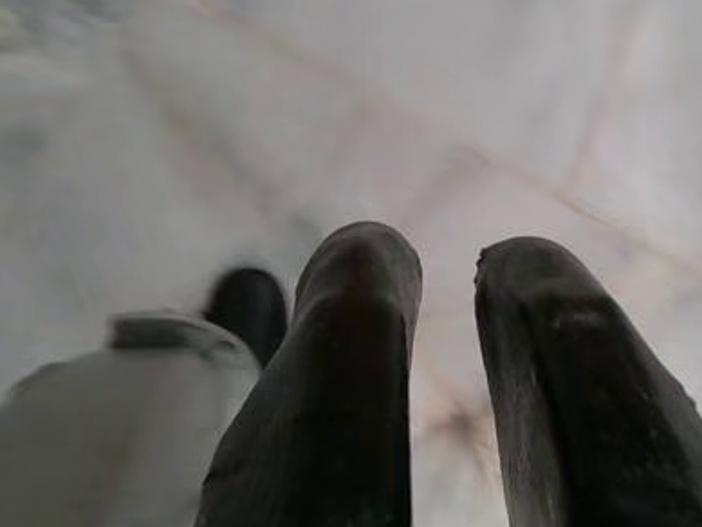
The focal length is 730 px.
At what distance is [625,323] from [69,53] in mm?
676

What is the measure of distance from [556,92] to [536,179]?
84mm

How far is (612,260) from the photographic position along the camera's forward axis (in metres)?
0.673

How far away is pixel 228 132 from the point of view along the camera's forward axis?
660 mm

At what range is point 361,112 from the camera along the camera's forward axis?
0.660 metres

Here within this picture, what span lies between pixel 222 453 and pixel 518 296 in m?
0.033

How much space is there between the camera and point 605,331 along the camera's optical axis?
2.68 inches

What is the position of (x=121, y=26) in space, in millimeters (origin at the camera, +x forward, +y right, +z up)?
(656, -204, 212)

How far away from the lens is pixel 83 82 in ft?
2.159

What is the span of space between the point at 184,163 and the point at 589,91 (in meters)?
0.378

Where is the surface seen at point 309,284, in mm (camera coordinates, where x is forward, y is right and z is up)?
(85, -5, -2)

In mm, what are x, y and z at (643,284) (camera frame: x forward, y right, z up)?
(675, 277, -20)

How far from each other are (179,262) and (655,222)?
0.442m

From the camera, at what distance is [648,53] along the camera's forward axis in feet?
2.183

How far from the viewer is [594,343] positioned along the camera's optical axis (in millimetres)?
66

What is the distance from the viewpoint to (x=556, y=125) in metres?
0.665

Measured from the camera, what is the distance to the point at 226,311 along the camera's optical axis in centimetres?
64.7

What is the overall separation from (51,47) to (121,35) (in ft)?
0.203
